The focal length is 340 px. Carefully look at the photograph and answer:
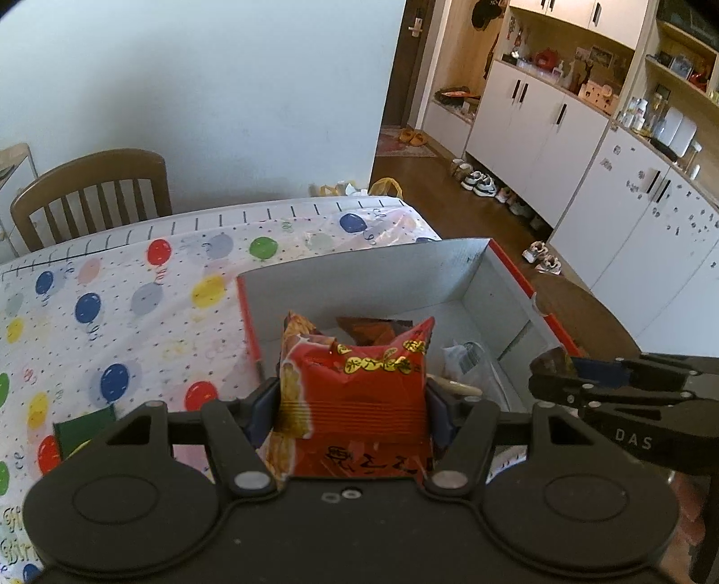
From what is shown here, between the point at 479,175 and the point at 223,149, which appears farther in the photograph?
the point at 479,175

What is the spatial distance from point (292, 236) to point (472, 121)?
2.235 meters

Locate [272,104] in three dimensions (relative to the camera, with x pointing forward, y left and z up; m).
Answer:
(0.909, 0.258, 0.642)

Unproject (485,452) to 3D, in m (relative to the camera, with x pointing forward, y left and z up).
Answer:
(0.068, -0.031, -0.034)

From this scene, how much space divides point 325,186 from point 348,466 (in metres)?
1.246

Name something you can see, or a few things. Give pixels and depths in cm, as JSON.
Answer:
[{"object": "counter", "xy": [113, 292], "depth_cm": 35.0}, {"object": "red snack bag", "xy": [360, 395], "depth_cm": 11.8}, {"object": "white cardboard box", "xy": [360, 279], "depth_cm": 32.4}]

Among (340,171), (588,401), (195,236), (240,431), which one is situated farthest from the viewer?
(340,171)

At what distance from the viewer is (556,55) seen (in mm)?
1435

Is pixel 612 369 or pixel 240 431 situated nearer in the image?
pixel 240 431

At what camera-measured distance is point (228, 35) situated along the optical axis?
67.2cm

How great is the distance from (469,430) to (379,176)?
7.306 ft

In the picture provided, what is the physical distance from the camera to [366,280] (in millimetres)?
331

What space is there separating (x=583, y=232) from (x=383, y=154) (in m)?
1.524

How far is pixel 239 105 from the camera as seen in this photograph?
2.849 ft

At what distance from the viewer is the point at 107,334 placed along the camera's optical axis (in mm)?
314

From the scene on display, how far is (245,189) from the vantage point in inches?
44.05

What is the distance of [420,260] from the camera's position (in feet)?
1.107

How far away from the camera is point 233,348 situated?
0.333 metres
